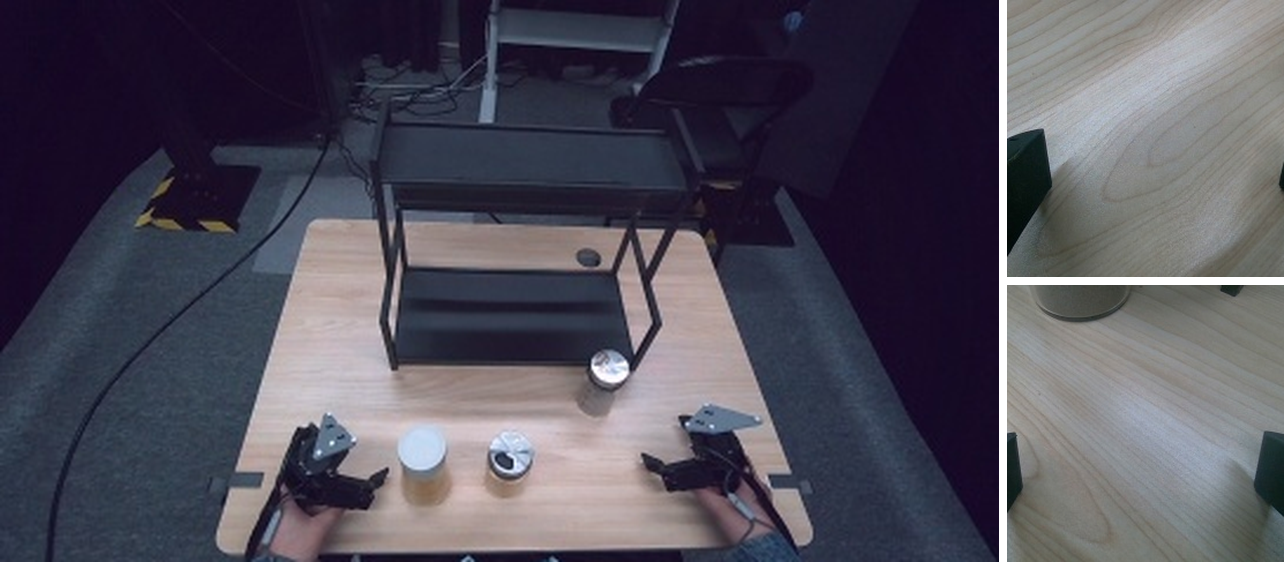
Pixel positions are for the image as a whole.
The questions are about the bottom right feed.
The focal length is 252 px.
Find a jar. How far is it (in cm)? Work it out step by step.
Pixel: (1081, 299)
Edges: (1037, 303), (1124, 303)
Apparent size = 1124 − 1037 = 87 px
Real size ≈ 3.5 cm
Depth = focal length × real size ÷ apparent size = 252 × 3.5 ÷ 87 = 10.1 cm
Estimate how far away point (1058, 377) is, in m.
0.089
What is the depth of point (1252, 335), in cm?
9.9
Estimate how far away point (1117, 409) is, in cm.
8.3
